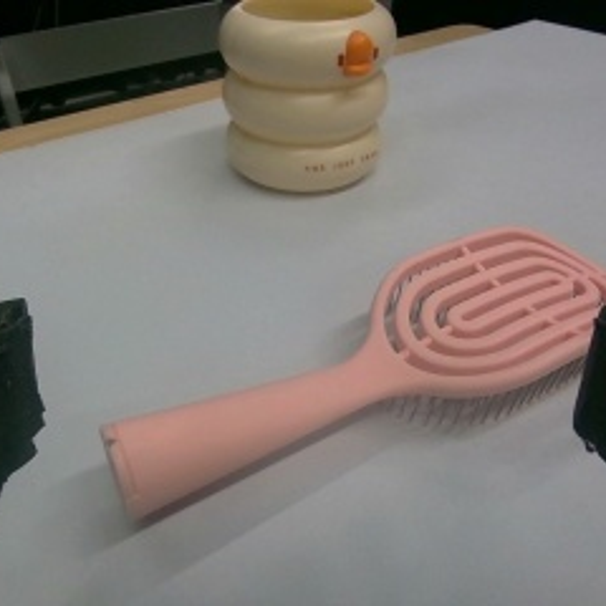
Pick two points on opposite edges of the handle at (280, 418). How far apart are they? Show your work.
Real size ≈ 9.3 cm
Edges: (115, 474), (376, 387)
Apparent size = √((376 - 115)² + (474 - 387)²) = 275 px
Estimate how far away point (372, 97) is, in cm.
31.9
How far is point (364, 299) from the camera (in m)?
0.268
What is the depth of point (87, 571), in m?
0.171
